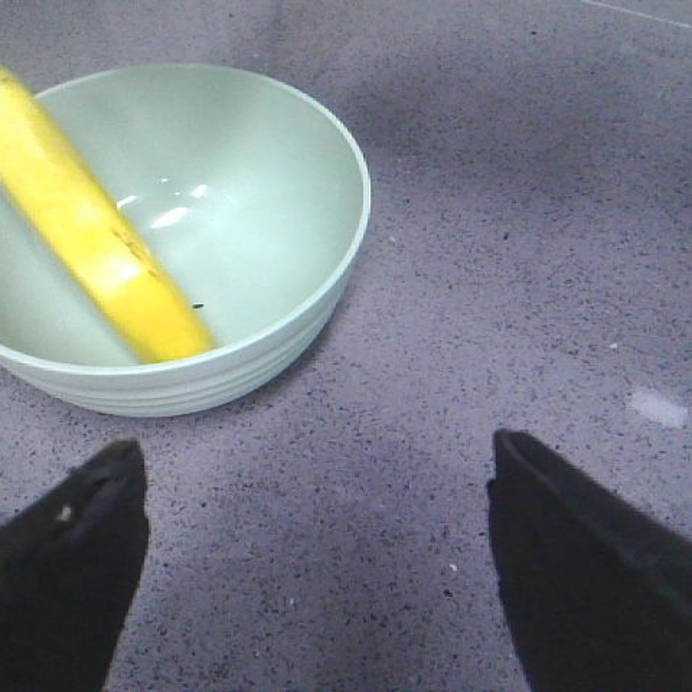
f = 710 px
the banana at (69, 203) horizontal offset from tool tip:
101 millimetres to the left
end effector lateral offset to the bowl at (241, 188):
37 millimetres to the left
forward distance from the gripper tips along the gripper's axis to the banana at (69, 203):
206 millimetres
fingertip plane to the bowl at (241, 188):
311 millimetres
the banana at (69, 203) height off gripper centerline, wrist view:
10 millimetres up
